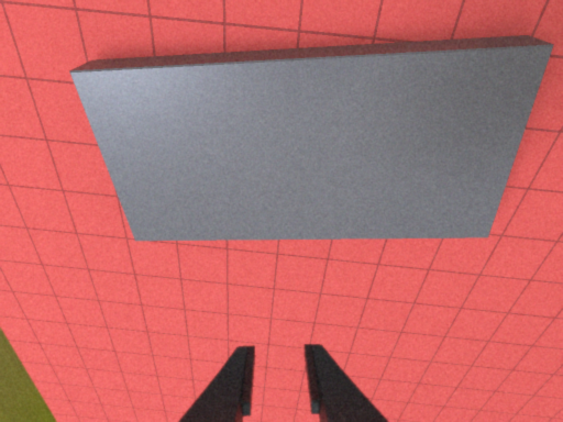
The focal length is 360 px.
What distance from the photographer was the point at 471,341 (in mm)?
317

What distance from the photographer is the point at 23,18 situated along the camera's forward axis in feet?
0.619

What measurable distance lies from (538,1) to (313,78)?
11.1cm

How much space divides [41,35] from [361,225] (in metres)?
0.207

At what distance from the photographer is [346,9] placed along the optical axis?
177 mm

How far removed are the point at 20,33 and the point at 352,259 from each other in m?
0.247

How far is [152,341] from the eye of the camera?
13.72 inches

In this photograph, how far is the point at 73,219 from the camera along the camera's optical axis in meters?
0.266

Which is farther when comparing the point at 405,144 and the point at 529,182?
the point at 529,182

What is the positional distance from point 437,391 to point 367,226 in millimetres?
251

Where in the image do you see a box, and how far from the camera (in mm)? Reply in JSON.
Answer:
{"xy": [315, 137], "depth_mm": 190}

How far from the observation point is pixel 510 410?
14.90 inches

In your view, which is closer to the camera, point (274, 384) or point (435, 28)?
point (435, 28)

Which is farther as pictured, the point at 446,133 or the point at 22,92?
the point at 22,92

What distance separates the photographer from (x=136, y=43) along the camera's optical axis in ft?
0.631

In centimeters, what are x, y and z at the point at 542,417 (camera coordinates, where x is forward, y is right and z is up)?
(38.2, 27.7, -21.9)

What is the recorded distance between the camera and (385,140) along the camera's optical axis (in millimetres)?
188

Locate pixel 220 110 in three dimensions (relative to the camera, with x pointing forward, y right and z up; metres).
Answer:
(0.185, -0.031, 0.052)
